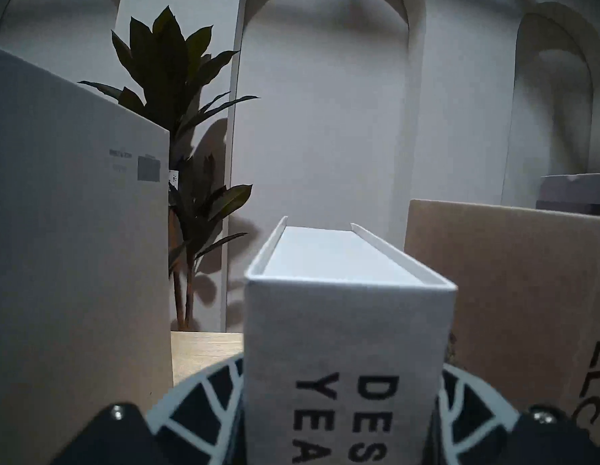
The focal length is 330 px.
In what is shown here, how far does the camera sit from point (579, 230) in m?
0.079

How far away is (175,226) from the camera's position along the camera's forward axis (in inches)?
49.94

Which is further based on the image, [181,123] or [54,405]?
[181,123]

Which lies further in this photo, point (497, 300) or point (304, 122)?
point (304, 122)

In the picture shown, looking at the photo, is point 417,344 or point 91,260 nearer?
point 417,344

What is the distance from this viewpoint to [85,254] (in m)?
0.122

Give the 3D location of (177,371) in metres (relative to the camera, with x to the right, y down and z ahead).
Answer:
(-0.159, 0.174, 0.403)

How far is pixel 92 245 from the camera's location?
5.01 inches

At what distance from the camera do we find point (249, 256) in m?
1.600

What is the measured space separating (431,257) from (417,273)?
0.334ft

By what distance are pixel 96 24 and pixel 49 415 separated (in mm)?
1855

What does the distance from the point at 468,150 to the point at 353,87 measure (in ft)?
2.010

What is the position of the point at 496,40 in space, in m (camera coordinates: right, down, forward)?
(0.908, -0.934, 1.387)

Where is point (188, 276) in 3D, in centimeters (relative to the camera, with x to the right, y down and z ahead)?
(-45.7, 17.3, 133.6)

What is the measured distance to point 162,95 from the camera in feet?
3.363

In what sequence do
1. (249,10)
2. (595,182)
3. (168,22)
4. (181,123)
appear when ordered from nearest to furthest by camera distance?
(595,182)
(168,22)
(181,123)
(249,10)

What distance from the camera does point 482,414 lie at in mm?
70

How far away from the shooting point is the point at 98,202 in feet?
0.431

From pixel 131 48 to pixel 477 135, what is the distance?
1406mm

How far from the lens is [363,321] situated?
0.072 meters

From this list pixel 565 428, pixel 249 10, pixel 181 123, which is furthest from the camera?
pixel 249 10

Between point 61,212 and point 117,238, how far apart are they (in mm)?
45

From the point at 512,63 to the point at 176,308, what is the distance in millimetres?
1893
